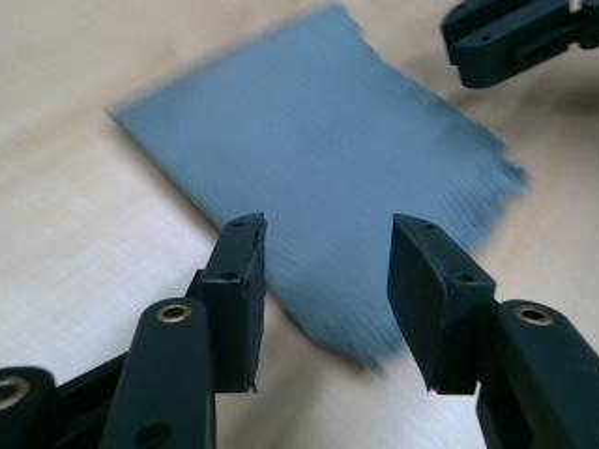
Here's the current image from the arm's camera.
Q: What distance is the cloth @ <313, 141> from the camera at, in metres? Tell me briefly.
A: The cloth @ <313, 141> sits 0.169 m from the camera.
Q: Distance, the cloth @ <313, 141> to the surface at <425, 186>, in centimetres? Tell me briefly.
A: The straight-line distance between the cloth @ <313, 141> and the surface at <425, 186> is 5.0 cm.
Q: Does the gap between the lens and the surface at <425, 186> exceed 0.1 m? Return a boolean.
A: true
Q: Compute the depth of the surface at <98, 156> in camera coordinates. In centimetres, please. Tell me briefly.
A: Seen from the camera, the surface at <98, 156> lies at a depth of 14.6 cm.
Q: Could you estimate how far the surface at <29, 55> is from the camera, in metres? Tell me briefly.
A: Looking through the camera, the surface at <29, 55> is about 0.166 m away.
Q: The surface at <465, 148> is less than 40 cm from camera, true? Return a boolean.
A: true
